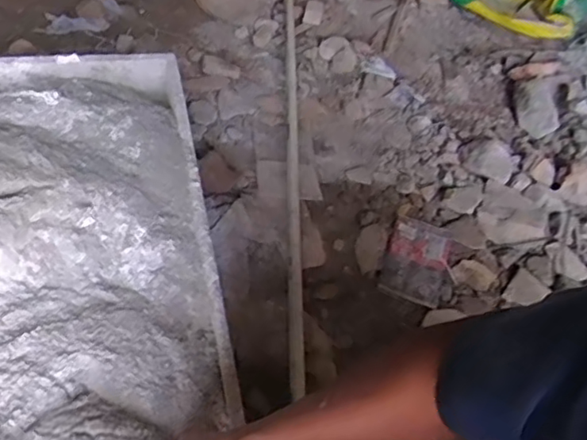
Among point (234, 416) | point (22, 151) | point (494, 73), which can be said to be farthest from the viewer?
point (494, 73)

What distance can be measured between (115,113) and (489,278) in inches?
25.58

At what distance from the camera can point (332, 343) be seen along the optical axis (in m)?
0.888

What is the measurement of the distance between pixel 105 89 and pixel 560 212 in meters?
0.823

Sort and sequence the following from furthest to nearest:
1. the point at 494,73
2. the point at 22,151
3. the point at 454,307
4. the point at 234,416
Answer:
the point at 494,73 → the point at 454,307 → the point at 22,151 → the point at 234,416

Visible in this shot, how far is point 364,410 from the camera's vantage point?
19.51 inches

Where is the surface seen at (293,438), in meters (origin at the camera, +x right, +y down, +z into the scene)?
(-0.002, 0.185, 0.521)

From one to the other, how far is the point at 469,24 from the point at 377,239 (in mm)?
688

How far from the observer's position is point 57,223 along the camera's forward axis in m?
0.770

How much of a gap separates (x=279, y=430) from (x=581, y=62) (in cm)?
115.1

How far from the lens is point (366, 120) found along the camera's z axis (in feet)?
3.988

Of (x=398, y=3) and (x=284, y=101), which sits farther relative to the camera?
(x=398, y=3)

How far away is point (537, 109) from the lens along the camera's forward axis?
3.944 ft

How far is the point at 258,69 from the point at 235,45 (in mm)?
85

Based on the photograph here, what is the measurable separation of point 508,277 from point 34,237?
2.379ft

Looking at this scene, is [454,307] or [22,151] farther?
[454,307]

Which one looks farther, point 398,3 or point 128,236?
point 398,3

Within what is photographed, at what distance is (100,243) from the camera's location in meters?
0.811

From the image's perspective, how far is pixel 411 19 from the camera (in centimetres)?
140.0

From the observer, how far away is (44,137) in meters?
0.835

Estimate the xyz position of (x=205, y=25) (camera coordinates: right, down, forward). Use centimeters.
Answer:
(-20.1, -44.0, 128.3)

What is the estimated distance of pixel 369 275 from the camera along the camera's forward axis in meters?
0.961

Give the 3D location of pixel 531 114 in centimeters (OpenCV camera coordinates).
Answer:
(46.7, -21.2, 120.6)
